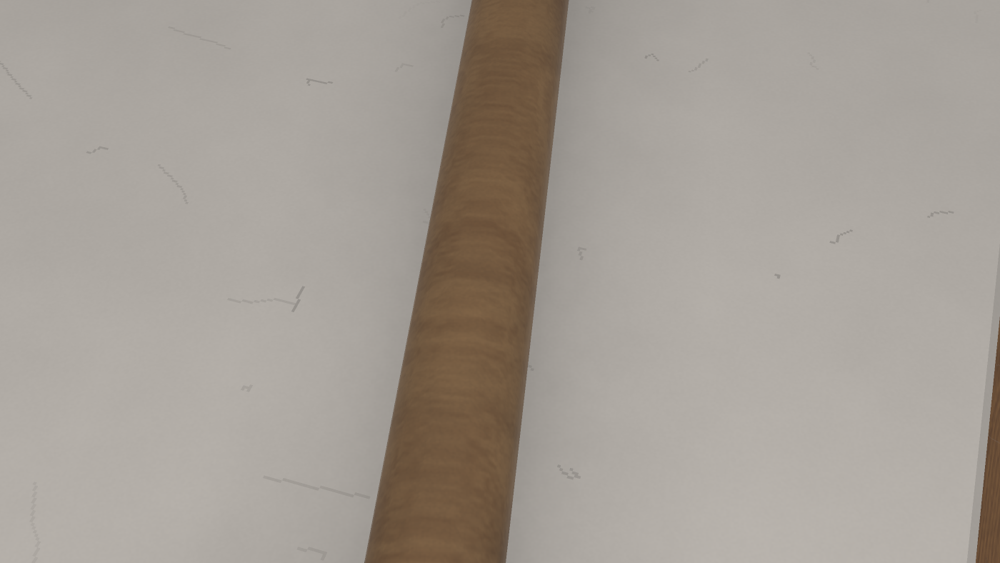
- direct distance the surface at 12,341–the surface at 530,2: 6 inches.
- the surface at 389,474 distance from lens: 10 inches.
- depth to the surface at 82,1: 15 inches.
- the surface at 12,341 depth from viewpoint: 12 inches.
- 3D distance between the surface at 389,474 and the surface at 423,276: 2 inches.
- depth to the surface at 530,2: 13 inches.
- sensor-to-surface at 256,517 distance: 10 inches.
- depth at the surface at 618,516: 10 inches.
